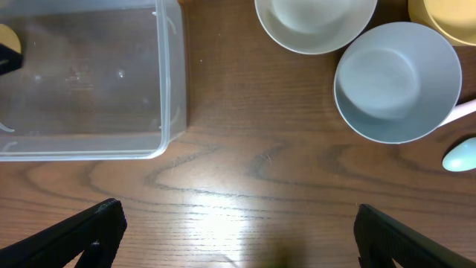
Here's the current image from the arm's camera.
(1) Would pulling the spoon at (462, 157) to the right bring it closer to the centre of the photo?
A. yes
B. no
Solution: B
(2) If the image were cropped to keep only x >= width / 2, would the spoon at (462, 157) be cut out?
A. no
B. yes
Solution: A
